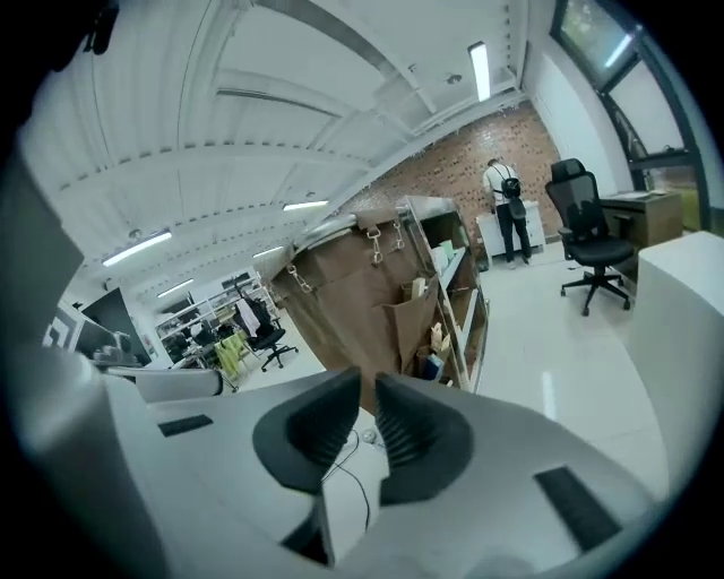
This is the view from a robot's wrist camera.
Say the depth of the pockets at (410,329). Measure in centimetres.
about 33 cm

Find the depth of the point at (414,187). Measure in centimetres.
about 316 cm

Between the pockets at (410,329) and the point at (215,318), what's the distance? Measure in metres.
about 5.65 m

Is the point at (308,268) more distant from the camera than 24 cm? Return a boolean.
true

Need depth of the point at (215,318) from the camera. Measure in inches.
about 154 in

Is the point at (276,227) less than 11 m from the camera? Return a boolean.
true

